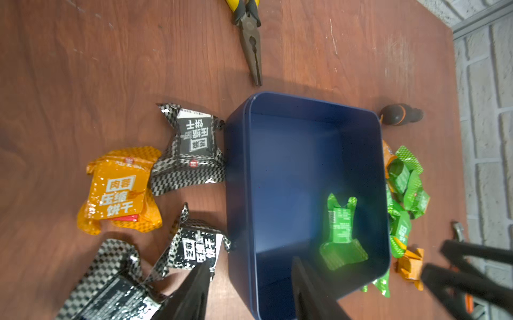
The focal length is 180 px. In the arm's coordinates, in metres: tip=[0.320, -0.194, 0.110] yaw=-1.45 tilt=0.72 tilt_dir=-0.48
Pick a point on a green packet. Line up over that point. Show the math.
Green packet: pixel (341, 215)
Spot straight below the gripper: (215, 230)
Error right in the picture ≈ 0.166 m
Error up in the picture ≈ 0.001 m
Picture right, in the arm's axes = (cos(yaw), sin(yaw)) = (cos(-1.45), sin(-1.45)) = (0.121, -0.993)
Picture up, in the arm's axes = (-sin(yaw), cos(yaw)) = (0.993, 0.121)
Move = error right × picture right + error up × picture up = 0.166 × (0.121, -0.993) + 0.001 × (0.993, 0.121) = (0.021, -0.165) m
New position = tip + move = (0.320, -0.194) + (0.021, -0.165) = (0.341, -0.359) m
Length of the move = √(0.021² + (-0.165)²) = 0.166 m
Lined up before moving (within 0.02 m)? 0.166 ≥ 0.02, so no
